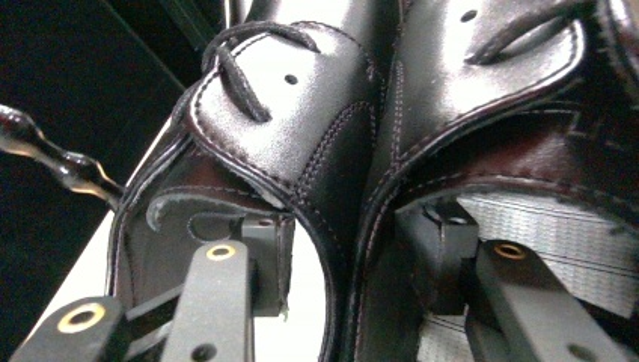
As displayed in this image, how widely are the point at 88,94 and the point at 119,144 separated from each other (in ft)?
0.604

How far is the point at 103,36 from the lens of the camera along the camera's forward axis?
3.550 feet

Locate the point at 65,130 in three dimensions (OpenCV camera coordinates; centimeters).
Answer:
(-76.3, -15.1, 97.9)

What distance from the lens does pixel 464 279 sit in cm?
7.4

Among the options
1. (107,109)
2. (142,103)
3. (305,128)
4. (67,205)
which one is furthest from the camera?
(142,103)

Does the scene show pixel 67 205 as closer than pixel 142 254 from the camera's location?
No

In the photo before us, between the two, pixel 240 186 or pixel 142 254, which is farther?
pixel 142 254

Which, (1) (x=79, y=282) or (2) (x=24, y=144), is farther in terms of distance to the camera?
(1) (x=79, y=282)

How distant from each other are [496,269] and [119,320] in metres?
0.071

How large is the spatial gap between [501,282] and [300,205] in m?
0.046

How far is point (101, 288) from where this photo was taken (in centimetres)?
37.7

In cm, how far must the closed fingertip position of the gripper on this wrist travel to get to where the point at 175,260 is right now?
7.1

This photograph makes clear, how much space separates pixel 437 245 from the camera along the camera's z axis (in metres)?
0.074

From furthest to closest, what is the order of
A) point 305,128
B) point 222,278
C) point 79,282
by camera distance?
point 79,282 > point 305,128 > point 222,278

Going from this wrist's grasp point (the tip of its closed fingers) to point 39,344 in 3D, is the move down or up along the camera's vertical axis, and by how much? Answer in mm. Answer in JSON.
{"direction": "down", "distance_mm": 18}

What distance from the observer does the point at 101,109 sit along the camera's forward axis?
3.545ft

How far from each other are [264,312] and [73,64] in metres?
1.239

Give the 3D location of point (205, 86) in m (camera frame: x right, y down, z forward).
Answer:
(-0.032, -0.027, 0.093)

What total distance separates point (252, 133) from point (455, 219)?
2.24 inches

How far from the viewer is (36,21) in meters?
0.905

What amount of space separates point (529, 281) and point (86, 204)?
124.9 centimetres

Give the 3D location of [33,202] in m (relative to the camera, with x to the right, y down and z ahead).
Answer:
(-0.786, 0.061, 0.897)

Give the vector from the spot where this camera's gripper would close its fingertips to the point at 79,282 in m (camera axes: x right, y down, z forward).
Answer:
(-0.302, 0.118, 0.285)

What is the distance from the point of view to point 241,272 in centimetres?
6.5

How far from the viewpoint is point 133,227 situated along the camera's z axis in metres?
0.112

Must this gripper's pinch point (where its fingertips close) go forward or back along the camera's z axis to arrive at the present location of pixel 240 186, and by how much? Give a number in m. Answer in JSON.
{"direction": "back", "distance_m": 0.036}

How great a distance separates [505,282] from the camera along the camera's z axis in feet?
0.204
